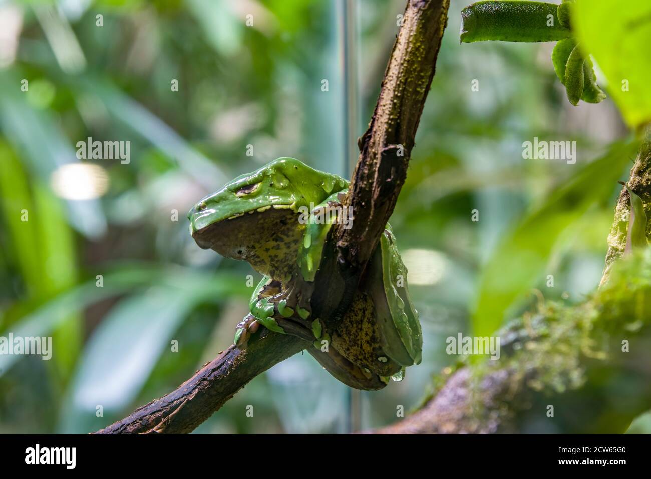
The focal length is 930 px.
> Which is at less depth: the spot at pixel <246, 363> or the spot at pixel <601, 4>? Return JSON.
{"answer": "spot at pixel <601, 4>"}
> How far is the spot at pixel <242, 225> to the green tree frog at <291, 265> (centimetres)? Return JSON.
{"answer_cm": 2.0}
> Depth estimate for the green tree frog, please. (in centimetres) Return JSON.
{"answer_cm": 28.3}
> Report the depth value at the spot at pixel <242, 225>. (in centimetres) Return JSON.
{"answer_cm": 27.6}
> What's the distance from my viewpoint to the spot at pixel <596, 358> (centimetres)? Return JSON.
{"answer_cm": 36.3}
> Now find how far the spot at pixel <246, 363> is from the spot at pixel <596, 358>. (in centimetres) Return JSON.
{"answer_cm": 14.9}
